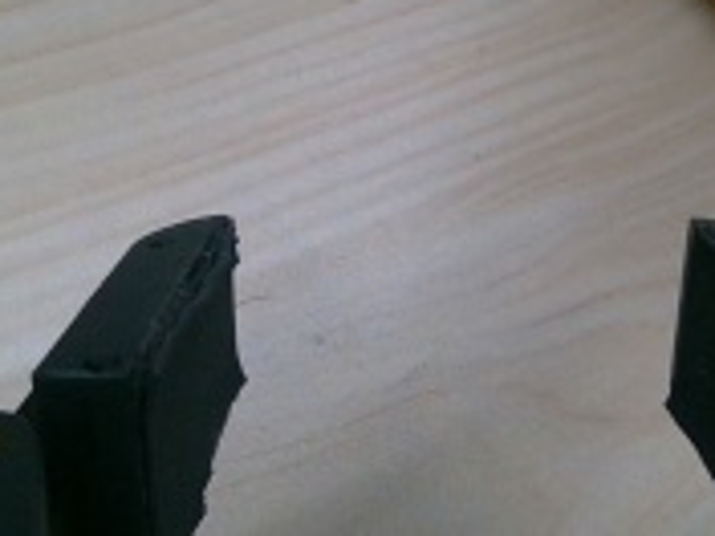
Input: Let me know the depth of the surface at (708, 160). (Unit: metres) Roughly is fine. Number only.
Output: 0.16
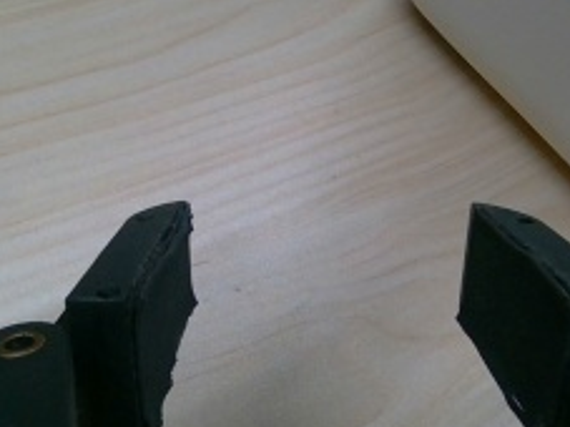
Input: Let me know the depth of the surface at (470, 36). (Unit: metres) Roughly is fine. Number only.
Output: 0.18
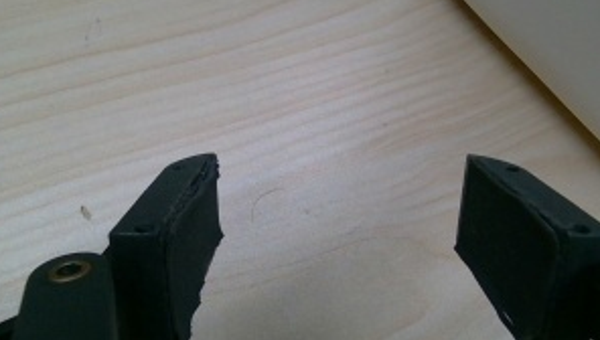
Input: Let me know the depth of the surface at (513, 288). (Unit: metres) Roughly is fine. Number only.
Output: 0.08
